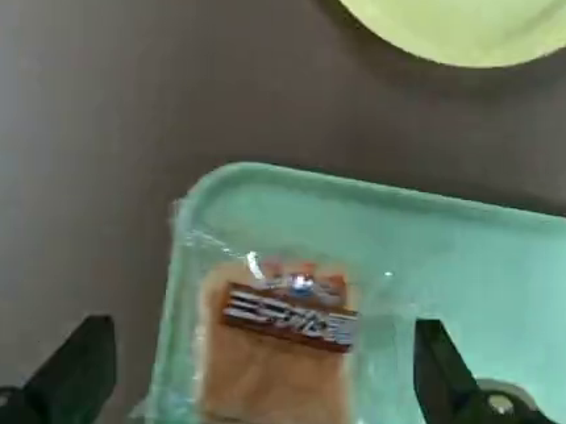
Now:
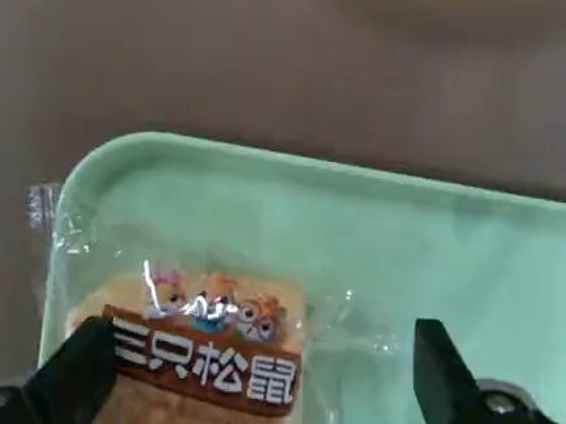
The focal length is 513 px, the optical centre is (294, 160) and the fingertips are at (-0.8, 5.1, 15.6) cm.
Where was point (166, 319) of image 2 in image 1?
[270, 290]
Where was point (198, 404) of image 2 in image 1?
[291, 344]
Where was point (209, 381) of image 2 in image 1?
[299, 329]
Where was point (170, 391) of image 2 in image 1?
[272, 336]
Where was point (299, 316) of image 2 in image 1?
[357, 289]
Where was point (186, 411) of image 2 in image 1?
[283, 349]
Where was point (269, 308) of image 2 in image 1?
[338, 283]
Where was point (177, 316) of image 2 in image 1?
[277, 288]
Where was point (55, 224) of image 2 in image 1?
[179, 227]
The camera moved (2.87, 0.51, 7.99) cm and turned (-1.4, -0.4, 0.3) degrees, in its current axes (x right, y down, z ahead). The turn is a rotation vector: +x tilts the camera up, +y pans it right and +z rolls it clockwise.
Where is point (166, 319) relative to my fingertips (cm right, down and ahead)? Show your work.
Same point in image 1: (270, 290)
Lens distortion: small
With the camera's turn undone = (270, 290) rotated by (1.4, 0.4, -0.3) degrees = (274, 277)
Disparity in x = 274 − 166 = 108 px
Pixels from centre = 274 − 294 = -20 px
Depth = (focal length × move right − pixels from centre × move ahead) / disparity = (513 × 2.87 − (-20) × 7.99) / 108 = (1472.31 − (-159.8)) / 108 = 1632.11 / 108 = 15.1 cm
Right of the camera = (x − centre x) × depth / focal length = (166 − 294) × 15.1 / 513 = -3.8 cm
Down from the camera = (y − centre y) × depth / focal length = (319 − 160) × 15.1 / 513 = 4.7 cm
Offset = (right, down, depth) − fingertips = (-3.8, 4.7, 15.1) − (-0.8, 5.1, 15.6) = (-3.0, -0.4, -0.5) cm
Between the fingers? maybe
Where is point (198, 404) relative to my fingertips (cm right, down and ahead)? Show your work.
Same point in image 1: (291, 344)
Lens distortion: small
With the camera's turn undone = (291, 344) rotated by (1.4, 0.4, -0.3) degrees = (296, 330)
Disparity in x = 296 − 198 = 98 px
Pixels from centre = 296 − 294 = 2 px
Depth = (focal length × move right − pixels from centre × move ahead) / disparity = (513 × 2.87 − 2 × 7.99) / 98 = (1472.31 − 15.98) / 98 = 1456.33 / 98 = 14.9 cm
Right of the camera = (x − centre x) × depth / focal length = (198 − 294) × 14.9 / 513 = -2.8 cm
Down from the camera = (y − centre y) × depth / focal length = (404 − 160) × 14.9 / 513 = 7.1 cm
Offset = (right, down, depth) − fingertips = (-2.8, 7.1, 14.9) − (-0.8, 5.1, 15.6) = (-2.0, 2.0, -0.7) cm
Between the fingers? no
